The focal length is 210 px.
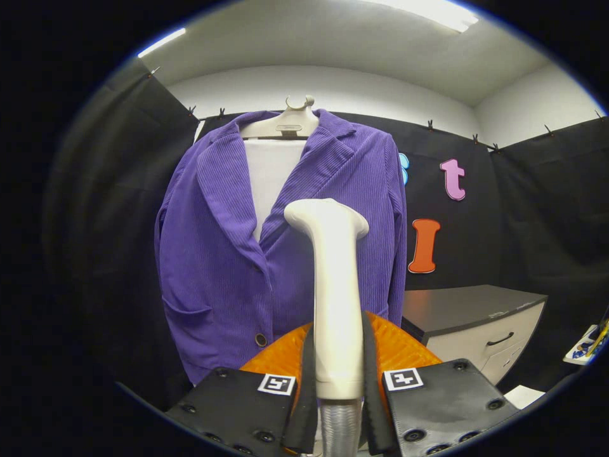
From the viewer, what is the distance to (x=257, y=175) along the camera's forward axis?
1.066 ft

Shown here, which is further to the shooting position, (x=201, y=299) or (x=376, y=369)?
(x=201, y=299)

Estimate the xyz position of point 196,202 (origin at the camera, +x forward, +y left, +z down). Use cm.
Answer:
(30.2, 17.6, -4.8)

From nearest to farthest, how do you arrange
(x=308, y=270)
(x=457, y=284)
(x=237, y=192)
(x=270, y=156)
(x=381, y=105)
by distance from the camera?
(x=308, y=270), (x=237, y=192), (x=270, y=156), (x=457, y=284), (x=381, y=105)

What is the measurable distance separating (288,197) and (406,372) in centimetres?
27.7

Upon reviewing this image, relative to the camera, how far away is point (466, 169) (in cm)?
90.5

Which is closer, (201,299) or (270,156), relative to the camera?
(201,299)

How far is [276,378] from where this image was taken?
0.062m

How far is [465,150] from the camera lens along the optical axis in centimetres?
92.0

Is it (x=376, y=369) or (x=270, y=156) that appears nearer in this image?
(x=376, y=369)

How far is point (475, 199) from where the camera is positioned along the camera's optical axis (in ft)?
2.883

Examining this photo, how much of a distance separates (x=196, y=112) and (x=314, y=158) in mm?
1827

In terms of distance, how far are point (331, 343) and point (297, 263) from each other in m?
0.187

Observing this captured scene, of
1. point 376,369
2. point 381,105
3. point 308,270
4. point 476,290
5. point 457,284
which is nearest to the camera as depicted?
point 376,369

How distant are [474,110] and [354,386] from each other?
9.366 feet

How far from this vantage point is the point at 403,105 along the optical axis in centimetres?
138.9

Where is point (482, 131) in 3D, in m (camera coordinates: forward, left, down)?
(1.352, -1.811, -1.265)

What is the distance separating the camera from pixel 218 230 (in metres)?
0.280

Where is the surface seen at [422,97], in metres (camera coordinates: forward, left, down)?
(1.410, -1.068, -1.536)

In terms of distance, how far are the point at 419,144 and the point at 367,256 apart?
1.054 m

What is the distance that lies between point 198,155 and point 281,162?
0.575 ft

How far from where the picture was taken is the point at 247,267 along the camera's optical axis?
26.8 cm

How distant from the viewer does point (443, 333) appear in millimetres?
255
